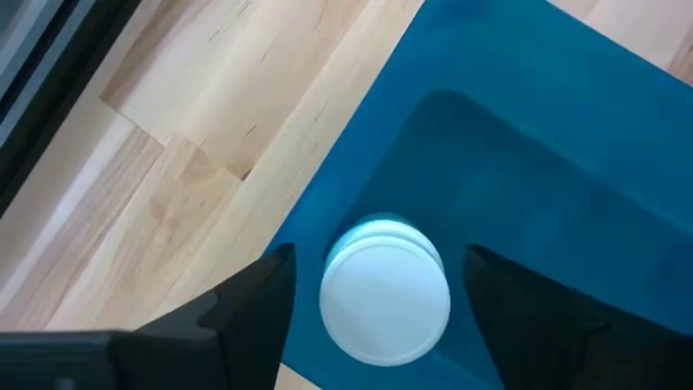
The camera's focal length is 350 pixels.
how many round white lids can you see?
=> Just one
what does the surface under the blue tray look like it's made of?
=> It looks like light-coloured wood planks or butcher block.
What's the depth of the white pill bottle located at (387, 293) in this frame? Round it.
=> 9 centimeters.
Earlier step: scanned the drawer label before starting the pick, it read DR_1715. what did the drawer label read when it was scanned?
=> DR_1715
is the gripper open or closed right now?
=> It's open, with a finger on either side of the round white lid.
